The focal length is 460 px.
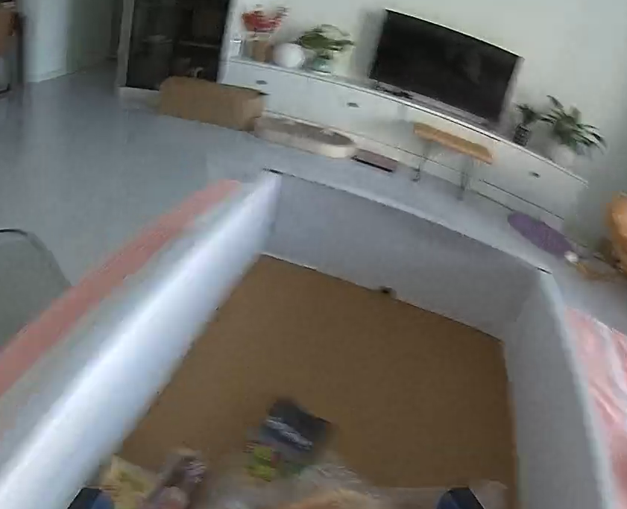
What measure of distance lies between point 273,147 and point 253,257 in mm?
2179

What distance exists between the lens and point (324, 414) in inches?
12.33

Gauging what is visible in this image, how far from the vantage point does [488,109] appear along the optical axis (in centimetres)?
261.4

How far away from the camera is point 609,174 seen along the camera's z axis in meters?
2.48

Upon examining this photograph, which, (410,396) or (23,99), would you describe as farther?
(23,99)

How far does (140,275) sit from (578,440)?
300 millimetres

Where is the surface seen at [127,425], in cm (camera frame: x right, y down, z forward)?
(-11.5, 10.2, 25.1)

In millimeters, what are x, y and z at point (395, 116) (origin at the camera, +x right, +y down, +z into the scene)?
(493, -846, 2665)

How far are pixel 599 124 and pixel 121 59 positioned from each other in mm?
3250

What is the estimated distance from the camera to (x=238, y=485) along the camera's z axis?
238 mm

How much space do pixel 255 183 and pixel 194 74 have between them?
289.8cm

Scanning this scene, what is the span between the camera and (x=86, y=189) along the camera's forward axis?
1800 mm

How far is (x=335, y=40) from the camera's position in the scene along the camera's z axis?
271.4 cm

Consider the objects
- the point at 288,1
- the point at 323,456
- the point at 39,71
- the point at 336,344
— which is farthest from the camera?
the point at 39,71

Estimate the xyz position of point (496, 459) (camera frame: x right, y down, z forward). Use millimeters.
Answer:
(148, 151, 313)

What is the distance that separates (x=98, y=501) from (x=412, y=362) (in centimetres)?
33.6

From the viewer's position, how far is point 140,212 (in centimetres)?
170.0

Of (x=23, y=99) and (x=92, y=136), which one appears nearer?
(x=92, y=136)

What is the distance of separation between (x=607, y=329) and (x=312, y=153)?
2.15m

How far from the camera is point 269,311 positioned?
39.8 centimetres

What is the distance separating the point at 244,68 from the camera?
2.81 meters

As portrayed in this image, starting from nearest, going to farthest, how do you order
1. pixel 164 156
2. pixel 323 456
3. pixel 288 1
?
pixel 323 456, pixel 164 156, pixel 288 1

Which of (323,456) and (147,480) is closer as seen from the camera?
(147,480)
